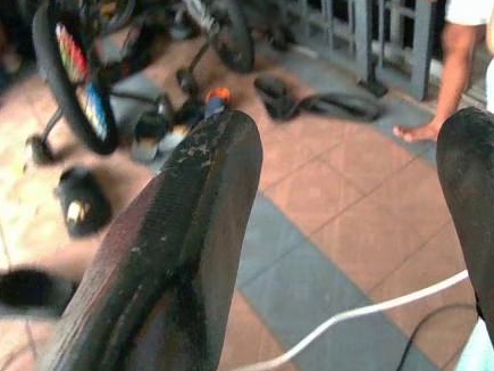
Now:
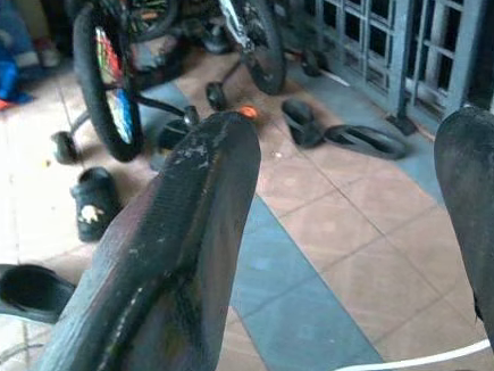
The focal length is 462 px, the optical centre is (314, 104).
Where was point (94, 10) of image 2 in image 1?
[51, 9]
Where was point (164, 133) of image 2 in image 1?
[140, 124]
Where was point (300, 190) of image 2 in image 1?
[282, 162]
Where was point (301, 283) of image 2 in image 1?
[293, 249]
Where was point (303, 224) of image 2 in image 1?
[289, 194]
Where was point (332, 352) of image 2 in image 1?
[329, 307]
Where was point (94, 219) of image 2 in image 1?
[81, 216]
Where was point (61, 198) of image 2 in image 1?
[45, 200]
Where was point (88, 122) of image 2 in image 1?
[60, 122]
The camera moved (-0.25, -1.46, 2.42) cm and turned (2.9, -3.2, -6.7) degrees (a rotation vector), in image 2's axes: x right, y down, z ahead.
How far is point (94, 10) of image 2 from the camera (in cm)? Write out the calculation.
In image 1: (51, 9)
Lens distortion: small
Corrected for the turn = (51, 9) rotated by (-2.9, 3.2, 6.7) degrees = (97, 8)
Parallax in x = 97 − 94 = 3 px, too small to triangulate
Estimated depth ≈ 122.3 cm
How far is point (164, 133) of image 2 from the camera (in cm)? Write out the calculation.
In image 1: (140, 124)
Lens distortion: small
Corrected for the turn = (140, 124) rotated by (-2.9, 3.2, 6.7) degrees = (166, 128)
Parallax in y = 128 − 133 = -5 px, too small to triangulate
Estimated depth ≈ 133.3 cm
